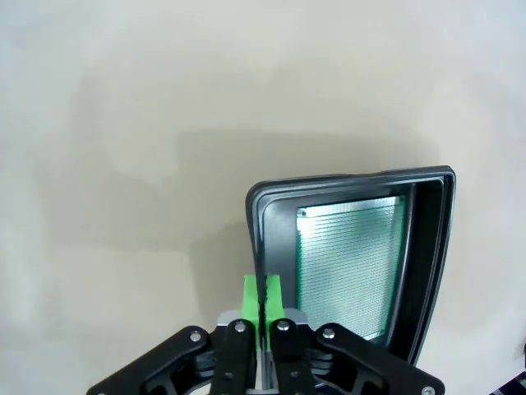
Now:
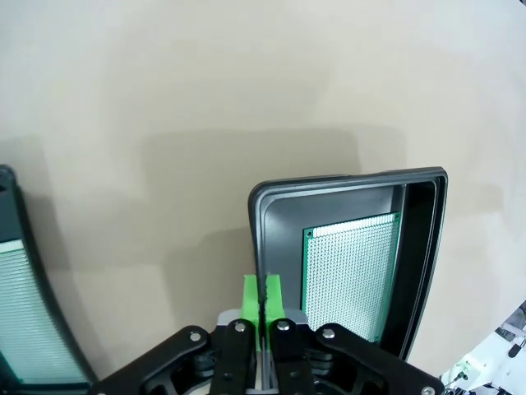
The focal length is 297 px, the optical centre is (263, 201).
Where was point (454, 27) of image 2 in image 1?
[282, 20]
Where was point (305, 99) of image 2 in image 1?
[24, 186]
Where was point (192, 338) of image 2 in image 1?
on the gripper
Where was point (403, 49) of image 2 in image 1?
[140, 95]
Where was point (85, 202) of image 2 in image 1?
out of view
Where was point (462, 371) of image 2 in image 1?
out of view
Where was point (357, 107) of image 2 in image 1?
[70, 187]
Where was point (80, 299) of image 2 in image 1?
out of view
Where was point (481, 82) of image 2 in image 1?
[355, 105]
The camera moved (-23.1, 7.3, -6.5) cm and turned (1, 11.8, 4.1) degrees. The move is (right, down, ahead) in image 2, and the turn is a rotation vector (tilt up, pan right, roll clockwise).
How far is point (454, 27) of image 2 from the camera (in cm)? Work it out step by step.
Match in image 1: (282, 20)
Lens distortion: too large to triangulate
Depth ≈ 22.9 cm
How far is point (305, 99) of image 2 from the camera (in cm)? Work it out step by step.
Match in image 1: (24, 186)
Lens distortion: too large to triangulate
Depth ≈ 19.1 cm
